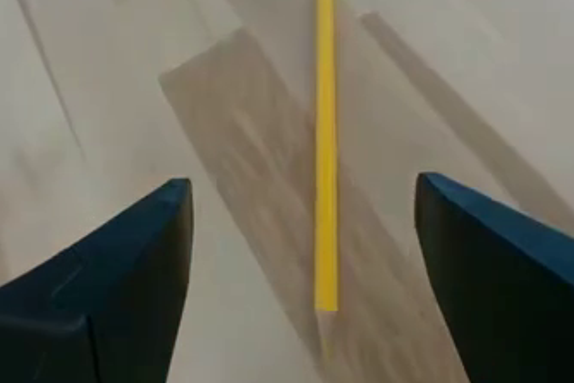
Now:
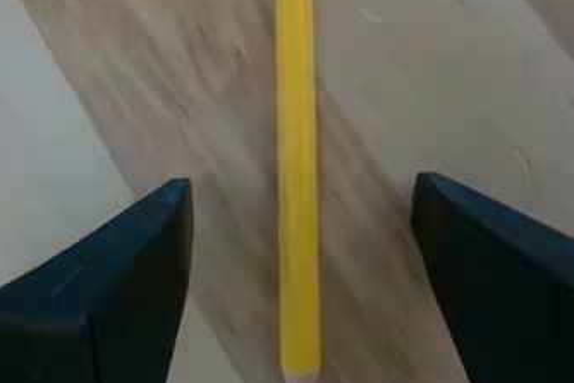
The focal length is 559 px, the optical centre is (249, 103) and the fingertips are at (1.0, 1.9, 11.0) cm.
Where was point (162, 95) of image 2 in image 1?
[253, 168]
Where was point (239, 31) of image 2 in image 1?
[296, 136]
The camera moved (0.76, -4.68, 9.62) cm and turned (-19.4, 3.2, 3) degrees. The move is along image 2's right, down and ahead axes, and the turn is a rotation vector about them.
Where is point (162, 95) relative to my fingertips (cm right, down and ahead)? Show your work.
Same point in image 1: (253, 168)
Lens distortion: small
Without the rotation = (253, 168) rotated by (19.4, -3.2, -3) degrees = (220, -23)
Disparity in y = -23 − 95 = -118 px
Pixels from centre = -23 − 103 = -126 px
Depth = (focal length × move down − pixels from centre × move ahead) / disparity = (559 × (-4.68) − (-126) × 9.62) / (-118) = (-2616.12 − (-1212.12)) / (-118) = -1404 / (-118) = 11.9 cm
Right of the camera = (x − centre x) × depth / focal length = (162 − 249) × 11.9 / 559 = -1.9 cm
Down from the camera = (y − centre y) × depth / focal length = (95 − 103) × 11.9 / 559 = -0.2 cm
From the fingertips = (right, down, depth) − fingertips = (-1.9, -0.2, 11.9) − (1.0, 1.9, 11.0) = (-2.9, -2.1, 0.9) cm
Is that point where the fingertips would close? no
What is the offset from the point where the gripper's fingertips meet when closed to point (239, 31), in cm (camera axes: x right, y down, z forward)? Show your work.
Same point in image 1: (296, 136)
Lens distortion: small
Without the rotation = (296, 136) rotated by (19.4, -3.2, -3) degrees = (262, -59)
Disparity in y = -59 − 31 = -90 px
Pixels from centre = -59 − 103 = -162 px
Depth = (focal length × move down − pixels from centre × move ahead) / disparity = (559 × (-4.68) − (-162) × 9.62) / (-90) = (-2616.12 − (-1558.44)) / (-90) = -1057.68 / (-90) = 11.8 cm
Right of the camera = (x − centre x) × depth / focal length = (239 − 249) × 11.8 / 559 = -0.2 cm
Down from the camera = (y − centre y) × depth / focal length = (31 − 103) × 11.8 / 559 = -1.5 cm
From the fingertips = (right, down, depth) − fingertips = (-0.2, -1.5, 11.8) − (1.0, 1.9, 11.0) = (-1.2, -3.4, 0.8) cm
Is that point where the fingertips would close? no
